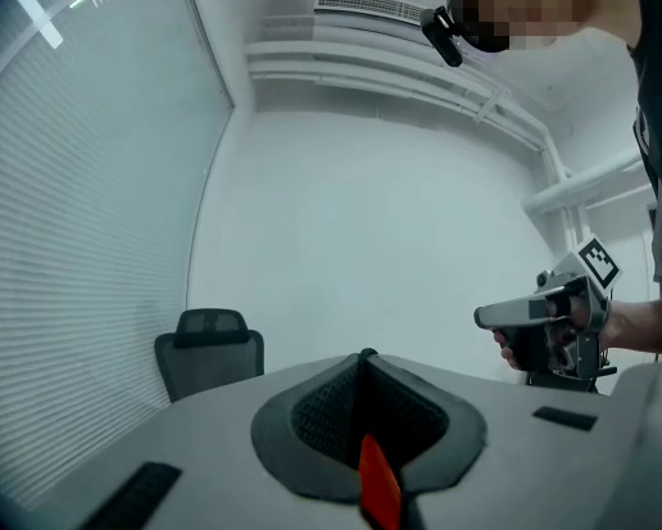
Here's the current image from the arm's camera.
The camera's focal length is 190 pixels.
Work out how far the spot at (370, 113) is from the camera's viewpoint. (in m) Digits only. 1.50
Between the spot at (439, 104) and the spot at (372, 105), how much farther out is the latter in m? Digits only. 0.26
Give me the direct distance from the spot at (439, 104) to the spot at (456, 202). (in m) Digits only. 0.94
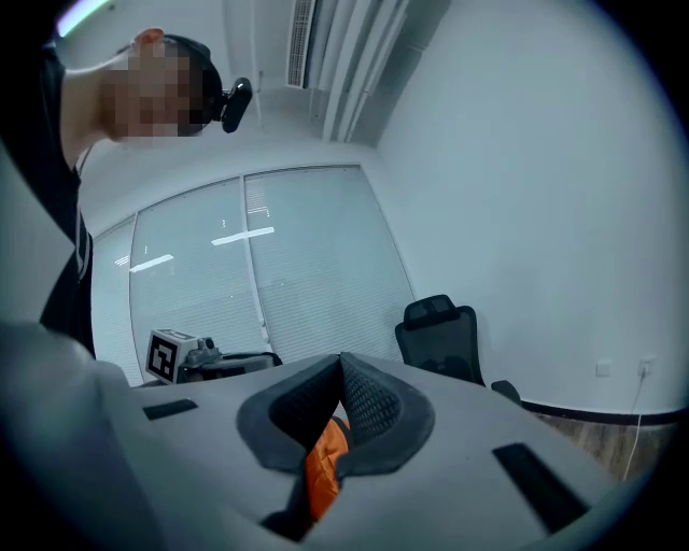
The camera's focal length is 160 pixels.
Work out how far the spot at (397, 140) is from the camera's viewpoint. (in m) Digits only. 1.29
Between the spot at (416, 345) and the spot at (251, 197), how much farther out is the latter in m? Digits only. 0.19
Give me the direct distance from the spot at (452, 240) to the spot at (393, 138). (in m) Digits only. 1.18
